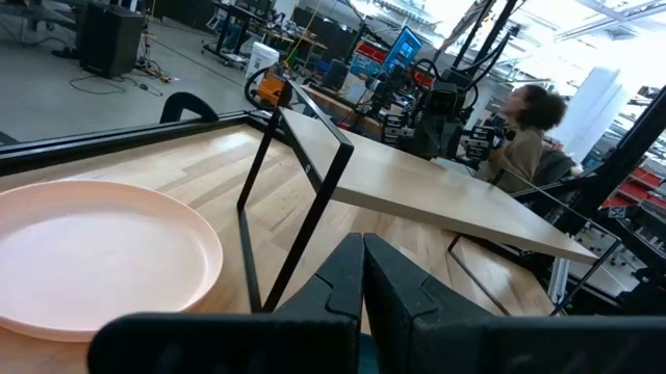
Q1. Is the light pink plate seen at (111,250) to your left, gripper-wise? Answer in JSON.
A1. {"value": true}

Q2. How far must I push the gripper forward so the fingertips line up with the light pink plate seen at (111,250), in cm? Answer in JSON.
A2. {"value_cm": 16.6}

